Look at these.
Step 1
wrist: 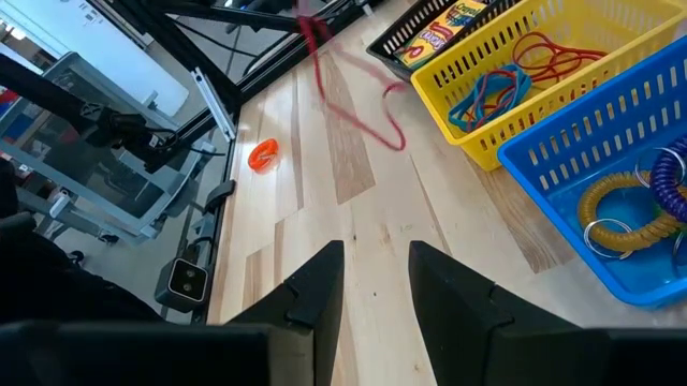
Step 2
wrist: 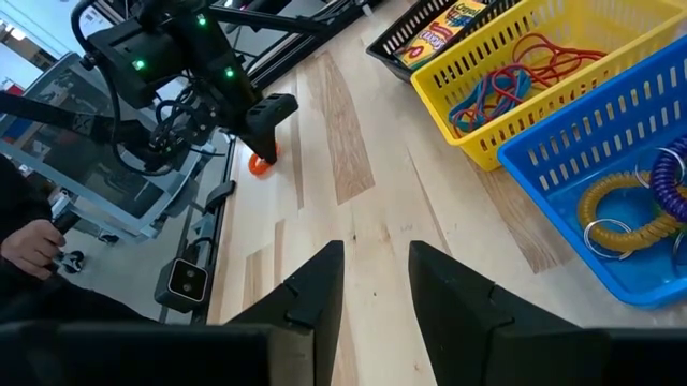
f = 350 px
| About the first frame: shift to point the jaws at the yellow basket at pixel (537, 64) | Right by 16 centimetres and up by 6 centimetres. |
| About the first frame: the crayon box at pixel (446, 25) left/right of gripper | Right. |
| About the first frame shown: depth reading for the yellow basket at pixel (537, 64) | 31 centimetres. |
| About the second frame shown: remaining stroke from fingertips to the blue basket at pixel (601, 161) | 13 centimetres. |
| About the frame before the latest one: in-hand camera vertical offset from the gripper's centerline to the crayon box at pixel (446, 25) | Up by 10 centimetres. |
